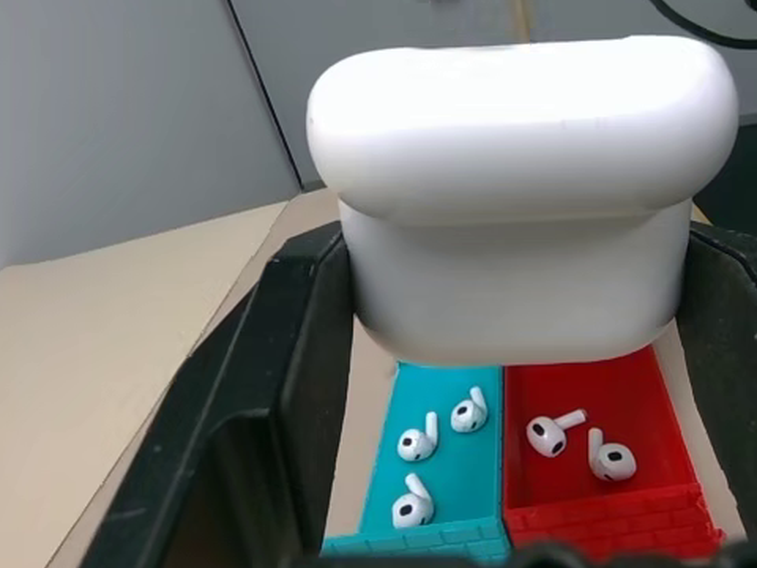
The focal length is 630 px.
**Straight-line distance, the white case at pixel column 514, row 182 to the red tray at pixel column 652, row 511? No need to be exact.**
19 centimeters

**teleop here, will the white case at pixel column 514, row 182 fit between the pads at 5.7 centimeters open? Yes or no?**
Yes

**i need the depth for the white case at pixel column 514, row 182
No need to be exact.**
7 centimeters

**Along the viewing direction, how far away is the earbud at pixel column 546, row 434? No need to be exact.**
28 centimeters

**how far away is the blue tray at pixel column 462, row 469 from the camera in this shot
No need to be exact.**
29 centimeters

